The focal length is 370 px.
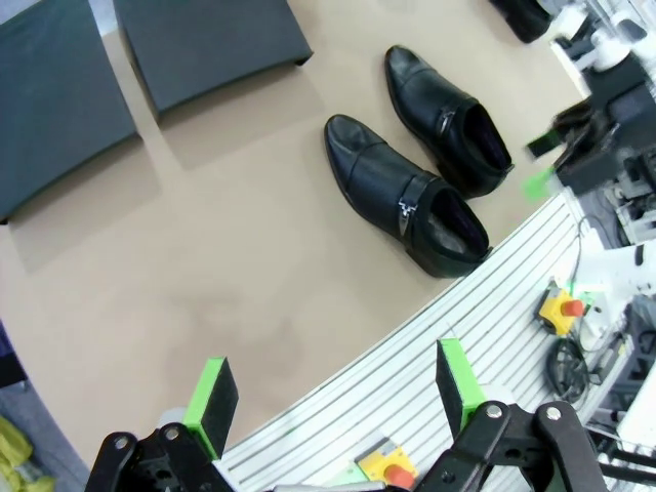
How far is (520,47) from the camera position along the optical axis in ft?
2.167

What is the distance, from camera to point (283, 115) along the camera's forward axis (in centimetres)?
48.2

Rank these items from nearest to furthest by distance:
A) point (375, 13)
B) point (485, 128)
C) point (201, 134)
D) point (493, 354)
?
point (201, 134) < point (485, 128) < point (375, 13) < point (493, 354)

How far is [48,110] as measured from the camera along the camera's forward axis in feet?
1.033

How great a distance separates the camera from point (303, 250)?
46.5 cm

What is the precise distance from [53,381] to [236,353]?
248mm

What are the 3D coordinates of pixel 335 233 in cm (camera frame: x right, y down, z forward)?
(0.6, -2.5, 48.0)

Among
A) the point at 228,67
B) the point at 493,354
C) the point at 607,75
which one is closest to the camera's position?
the point at 607,75

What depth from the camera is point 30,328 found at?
351mm

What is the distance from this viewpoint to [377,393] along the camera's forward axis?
0.609 meters

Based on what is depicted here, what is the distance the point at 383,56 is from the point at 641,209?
258.9 cm

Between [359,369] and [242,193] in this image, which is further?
[359,369]

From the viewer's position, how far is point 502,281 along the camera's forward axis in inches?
27.95

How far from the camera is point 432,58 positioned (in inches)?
22.58

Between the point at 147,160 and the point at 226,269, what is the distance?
17.5cm

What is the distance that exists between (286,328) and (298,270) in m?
0.074

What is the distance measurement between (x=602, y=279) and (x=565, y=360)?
203 mm

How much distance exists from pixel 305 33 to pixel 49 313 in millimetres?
543

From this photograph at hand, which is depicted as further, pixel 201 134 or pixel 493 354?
pixel 493 354

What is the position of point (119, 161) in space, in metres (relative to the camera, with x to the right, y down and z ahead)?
(-0.271, -0.117, 0.412)

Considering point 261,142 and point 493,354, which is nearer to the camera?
point 261,142

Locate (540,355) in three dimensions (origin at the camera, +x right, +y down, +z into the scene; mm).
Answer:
(472, 231, 721)

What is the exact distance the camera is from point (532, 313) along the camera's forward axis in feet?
2.378
